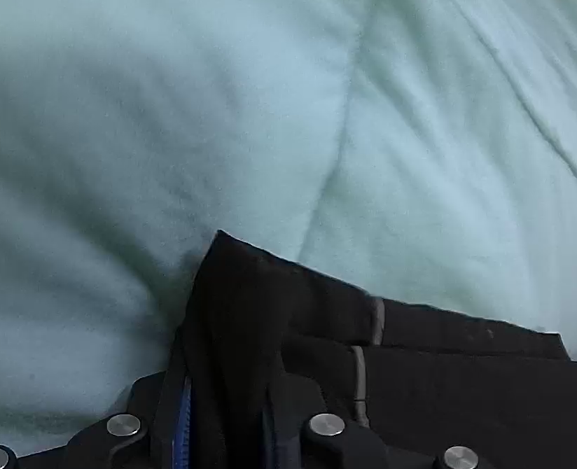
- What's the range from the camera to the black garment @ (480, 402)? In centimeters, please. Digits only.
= 15.3
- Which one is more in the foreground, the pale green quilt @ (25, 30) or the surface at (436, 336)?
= pale green quilt @ (25, 30)
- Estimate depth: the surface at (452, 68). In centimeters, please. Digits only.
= 17.0
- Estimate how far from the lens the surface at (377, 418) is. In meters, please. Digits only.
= 0.125
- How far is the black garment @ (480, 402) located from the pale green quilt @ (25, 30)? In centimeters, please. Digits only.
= 19.9
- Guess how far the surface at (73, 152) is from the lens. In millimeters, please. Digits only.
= 92
